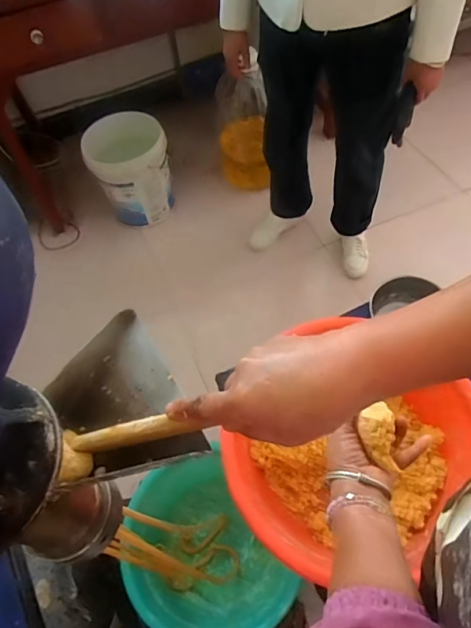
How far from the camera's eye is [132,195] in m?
1.675

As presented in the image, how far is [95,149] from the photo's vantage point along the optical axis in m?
1.575

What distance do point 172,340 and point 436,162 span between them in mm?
1258

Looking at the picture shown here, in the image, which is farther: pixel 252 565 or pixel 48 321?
pixel 48 321

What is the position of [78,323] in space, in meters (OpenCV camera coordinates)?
(-0.518, 0.029, 1.533)

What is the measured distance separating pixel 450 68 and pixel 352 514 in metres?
2.379

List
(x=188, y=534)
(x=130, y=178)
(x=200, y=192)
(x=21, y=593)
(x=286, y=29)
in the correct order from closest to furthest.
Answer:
(x=21, y=593) < (x=286, y=29) < (x=188, y=534) < (x=130, y=178) < (x=200, y=192)

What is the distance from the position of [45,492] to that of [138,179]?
1419 mm

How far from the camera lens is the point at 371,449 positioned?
0.514 m

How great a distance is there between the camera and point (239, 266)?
1.717m

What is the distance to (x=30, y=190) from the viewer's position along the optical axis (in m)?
1.750

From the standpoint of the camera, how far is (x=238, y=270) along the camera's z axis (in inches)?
67.22

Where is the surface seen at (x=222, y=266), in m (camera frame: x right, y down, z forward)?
(-0.047, -0.176, 1.716)

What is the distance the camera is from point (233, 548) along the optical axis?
120.5 centimetres

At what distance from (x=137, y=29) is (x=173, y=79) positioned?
0.781m

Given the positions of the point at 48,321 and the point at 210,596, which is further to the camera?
the point at 48,321

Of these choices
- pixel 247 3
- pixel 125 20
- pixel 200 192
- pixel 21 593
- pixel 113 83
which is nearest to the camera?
pixel 21 593

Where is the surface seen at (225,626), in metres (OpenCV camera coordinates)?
(-0.022, 0.706, 1.065)

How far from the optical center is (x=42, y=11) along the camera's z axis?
4.082 feet

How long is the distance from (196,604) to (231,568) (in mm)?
114

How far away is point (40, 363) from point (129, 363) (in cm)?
113.2

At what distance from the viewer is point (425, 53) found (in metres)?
0.991

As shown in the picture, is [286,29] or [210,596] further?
[210,596]
